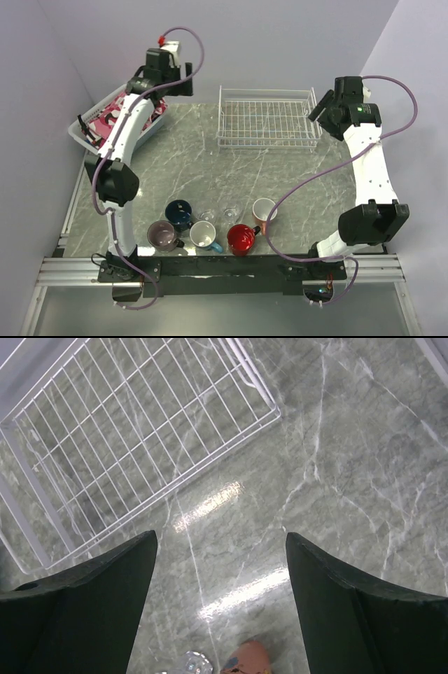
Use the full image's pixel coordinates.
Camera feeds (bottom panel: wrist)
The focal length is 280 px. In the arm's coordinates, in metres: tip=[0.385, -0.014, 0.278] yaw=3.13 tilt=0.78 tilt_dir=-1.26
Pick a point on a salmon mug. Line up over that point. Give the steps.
Salmon mug: at (249, 659)
Going straight down, the gripper lands at: (281, 492)
Error right in the picture ≈ -0.032 m
Error up in the picture ≈ -0.235 m
Picture right, in the arm's axes = (cos(yaw), sin(yaw)) = (cos(3.13), sin(3.13)) = (-1.000, 0.012)
Picture up, in the arm's axes = (-sin(yaw), cos(yaw)) = (-0.012, -1.000)
Move = error right × picture right + error up × picture up = -0.032 × (-1.000, 0.012) + (-0.235) × (-0.012, -1.000) = (0.035, 0.235) m
New position = tip + move = (0.385, -0.014) + (0.035, 0.235) = (0.420, 0.221) m
Distance to move = √(0.035² + 0.235²) = 0.238 m
Lined up to begin with (within 0.02 m)? 0.238 ≥ 0.02, so no
